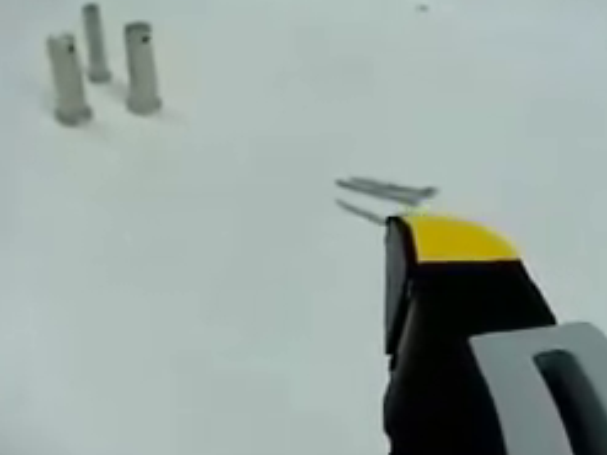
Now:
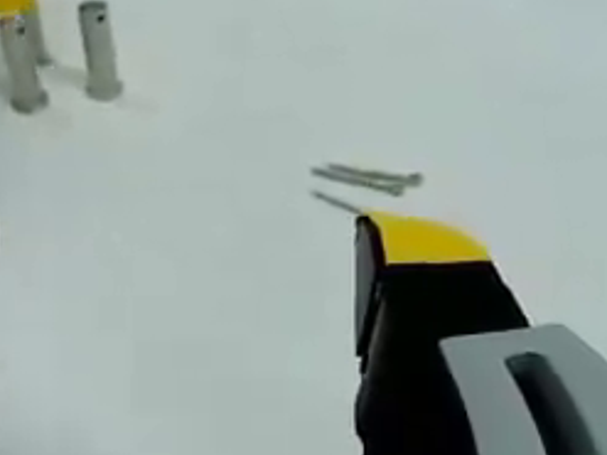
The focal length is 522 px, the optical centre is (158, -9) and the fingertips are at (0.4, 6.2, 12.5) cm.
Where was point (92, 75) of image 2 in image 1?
[133, 91]
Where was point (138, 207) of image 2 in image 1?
[176, 213]
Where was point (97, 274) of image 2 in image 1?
[136, 272]
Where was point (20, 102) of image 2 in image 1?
[65, 115]
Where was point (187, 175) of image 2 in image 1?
[221, 185]
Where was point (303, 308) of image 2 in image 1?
[327, 306]
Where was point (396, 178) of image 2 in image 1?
[412, 190]
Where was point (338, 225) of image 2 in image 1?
[360, 232]
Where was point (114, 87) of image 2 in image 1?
[153, 102]
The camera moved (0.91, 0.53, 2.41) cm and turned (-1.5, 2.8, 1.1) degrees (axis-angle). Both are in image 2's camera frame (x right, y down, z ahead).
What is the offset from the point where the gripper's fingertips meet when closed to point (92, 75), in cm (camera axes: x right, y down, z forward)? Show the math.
Same point in image 1: (133, 91)
Lens distortion: too large to triangulate
Depth ≈ 34.3 cm
Right of the camera = (x - centre x) * depth / focal length = (92 - 158) * 34.3 / 522 = -4.3 cm
Down from the camera = (y - centre y) * depth / focal length = (75 - (-9)) * 34.3 / 522 = 5.5 cm
Offset = (right, down, depth) - fingertips = (-4.3, 5.5, 34.3) - (0.4, 6.2, 12.5) = (-4.7, -0.7, 21.8) cm
Would the fingertips close on that exact spot? no
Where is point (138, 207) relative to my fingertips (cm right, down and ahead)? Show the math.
Same point in image 1: (176, 213)
Lens distortion: too large to triangulate
Depth ≈ 25.2 cm
Right of the camera ≈ -1.0 cm
Down from the camera ≈ 11.1 cm
Offset = (right, down, depth) - fingertips = (-1.0, 11.1, 25.2) - (0.4, 6.2, 12.5) = (-1.4, 4.9, 12.7) cm
Would the fingertips close on that exact spot? no
